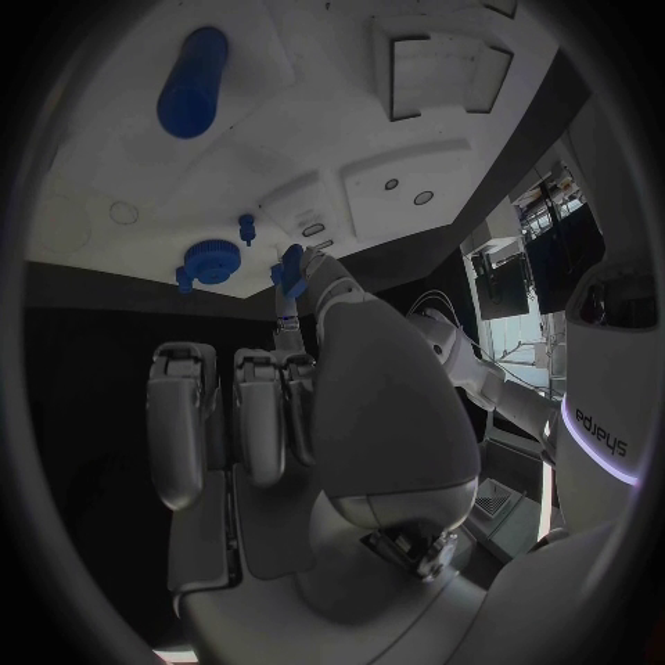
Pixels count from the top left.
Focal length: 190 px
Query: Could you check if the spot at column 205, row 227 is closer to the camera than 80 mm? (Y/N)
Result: N.
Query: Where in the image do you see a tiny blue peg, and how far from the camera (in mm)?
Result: column 247, row 226, 139 mm
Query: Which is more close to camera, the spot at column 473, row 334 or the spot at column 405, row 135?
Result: spot at column 405, row 135
